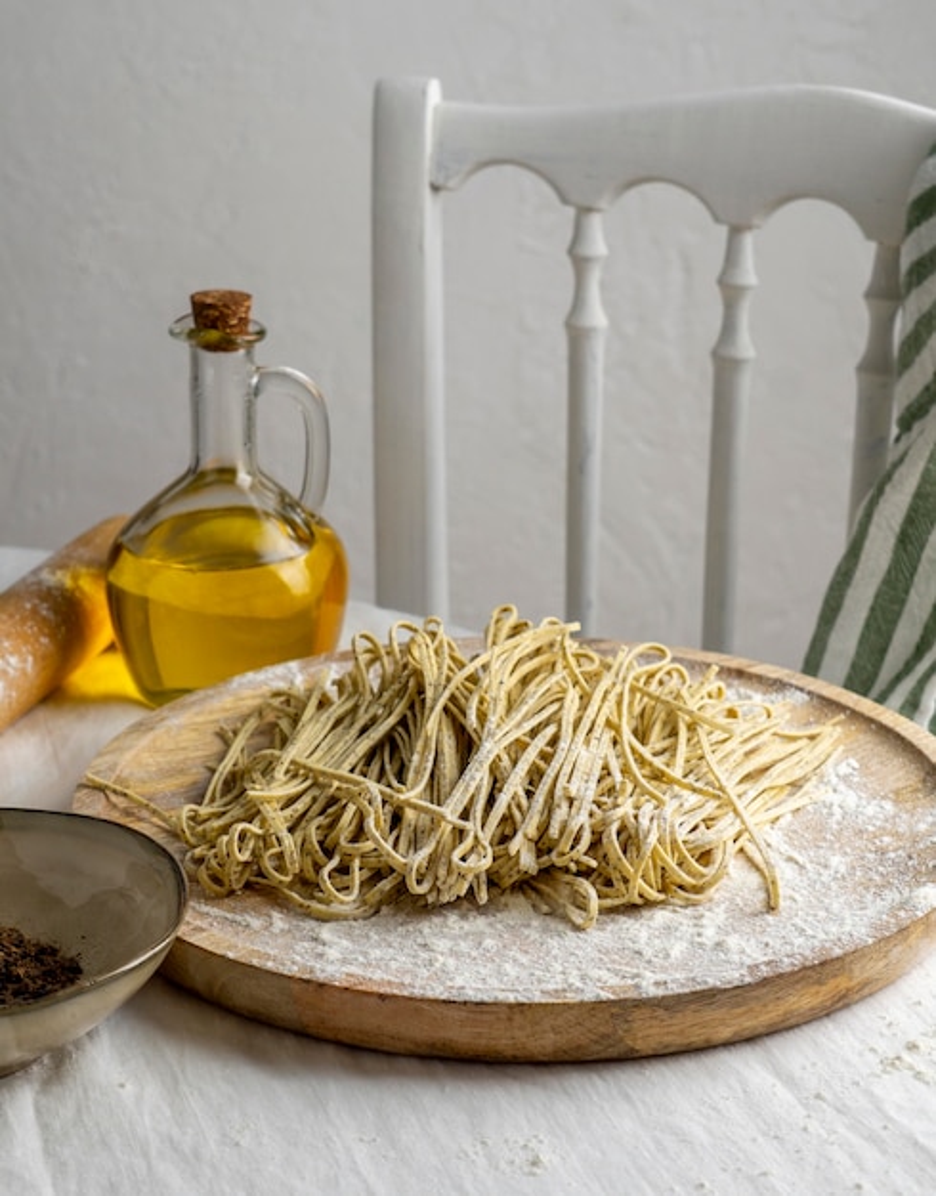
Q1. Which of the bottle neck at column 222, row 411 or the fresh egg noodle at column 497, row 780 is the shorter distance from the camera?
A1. the fresh egg noodle

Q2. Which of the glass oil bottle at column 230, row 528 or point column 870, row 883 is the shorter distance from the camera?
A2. point column 870, row 883

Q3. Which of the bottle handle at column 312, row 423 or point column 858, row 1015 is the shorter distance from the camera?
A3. point column 858, row 1015

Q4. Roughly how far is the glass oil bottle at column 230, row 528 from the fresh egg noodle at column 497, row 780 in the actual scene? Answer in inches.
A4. 8.4 in

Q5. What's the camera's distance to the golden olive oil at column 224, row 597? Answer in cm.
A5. 107.6 cm

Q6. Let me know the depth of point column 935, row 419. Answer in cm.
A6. 115.3 cm

